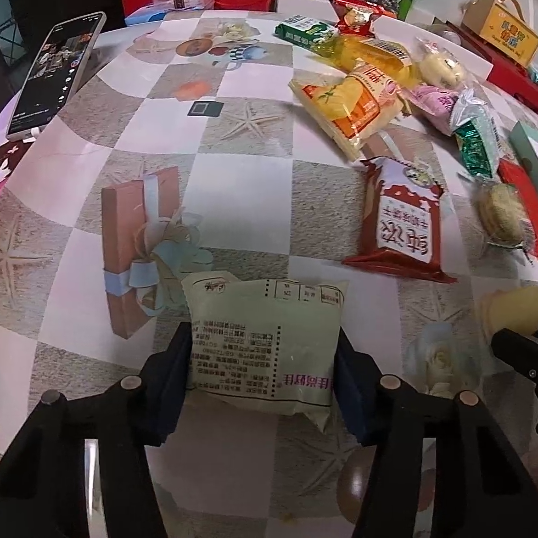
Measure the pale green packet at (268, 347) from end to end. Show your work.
Actual span ≈ 5.3 cm
Edge pixels: (192, 337), (334, 356)
Span in the image = √((334 - 192)² + (356 - 337)²) = 143 px
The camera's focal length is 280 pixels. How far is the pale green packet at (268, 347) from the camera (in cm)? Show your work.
Depth = focal length × actual span / span in the image = 280 × 5.3 / 143 = 10.4 cm
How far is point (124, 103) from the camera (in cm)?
18.9
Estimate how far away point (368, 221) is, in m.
0.143
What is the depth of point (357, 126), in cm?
16.0
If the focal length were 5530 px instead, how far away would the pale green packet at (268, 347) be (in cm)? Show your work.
Depth = focal length × actual span / span in the image = 5530 × 5.3 / 143 = 205.0 cm
